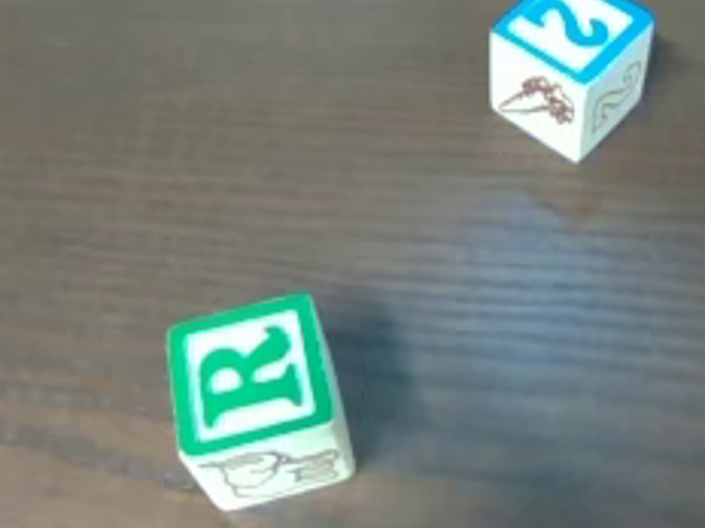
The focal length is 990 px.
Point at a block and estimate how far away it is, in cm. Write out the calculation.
Position in the image: (256, 399)
Endpoints: (230, 310), (278, 495)
Apparent size = √((278 - 230)² + (495 - 310)²) = 191 px
Actual size ≈ 3.9 cm
Distance from the camera = focal length · actual size / apparent size = 990 · 3.9 / 191 = 20.2 cm
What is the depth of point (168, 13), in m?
0.292
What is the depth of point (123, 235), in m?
0.247
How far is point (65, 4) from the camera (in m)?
0.296
